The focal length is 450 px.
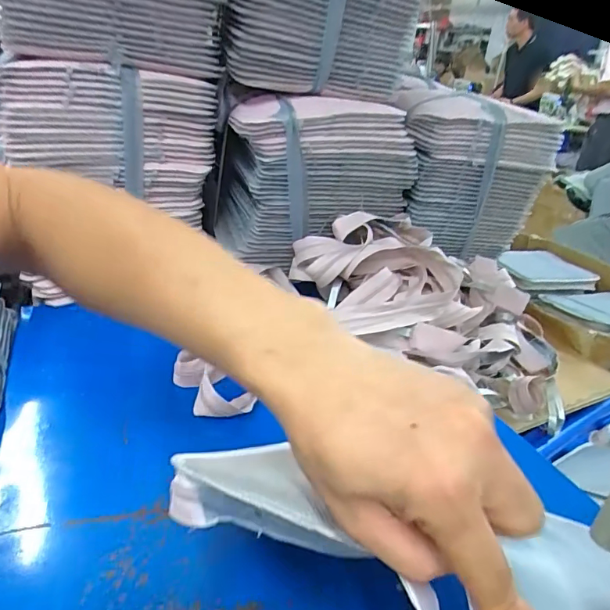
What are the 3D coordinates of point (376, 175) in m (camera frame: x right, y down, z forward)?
(0.127, -0.229, 0.798)

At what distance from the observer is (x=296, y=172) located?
0.724 meters

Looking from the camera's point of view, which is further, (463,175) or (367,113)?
(463,175)

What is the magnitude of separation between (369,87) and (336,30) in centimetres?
13.3

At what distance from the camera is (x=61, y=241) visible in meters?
0.274

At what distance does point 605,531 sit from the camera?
0.178 metres

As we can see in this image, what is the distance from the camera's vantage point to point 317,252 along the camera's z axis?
0.738 meters

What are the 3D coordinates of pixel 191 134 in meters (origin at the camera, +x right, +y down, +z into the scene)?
(-0.171, -0.256, 0.679)

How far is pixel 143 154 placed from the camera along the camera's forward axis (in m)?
0.654

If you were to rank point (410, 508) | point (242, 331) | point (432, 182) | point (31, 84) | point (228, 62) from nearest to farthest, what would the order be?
point (410, 508), point (242, 331), point (31, 84), point (228, 62), point (432, 182)

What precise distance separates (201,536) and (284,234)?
1.721 ft

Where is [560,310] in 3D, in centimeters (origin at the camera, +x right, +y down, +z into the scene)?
(69.6, 1.4, 123.0)

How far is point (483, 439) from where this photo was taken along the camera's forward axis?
0.593ft

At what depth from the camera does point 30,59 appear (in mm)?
629

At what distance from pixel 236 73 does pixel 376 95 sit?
240mm

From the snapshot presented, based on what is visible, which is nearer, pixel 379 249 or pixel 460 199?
pixel 379 249

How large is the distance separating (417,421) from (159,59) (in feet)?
2.135

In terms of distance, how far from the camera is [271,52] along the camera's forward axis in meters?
0.679

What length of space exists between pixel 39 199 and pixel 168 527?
0.291 meters

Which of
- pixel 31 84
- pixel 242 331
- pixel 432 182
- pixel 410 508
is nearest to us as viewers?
pixel 410 508

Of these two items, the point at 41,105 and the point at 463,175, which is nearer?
the point at 41,105

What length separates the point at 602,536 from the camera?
0.590 ft

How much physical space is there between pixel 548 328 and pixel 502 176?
1.410 ft
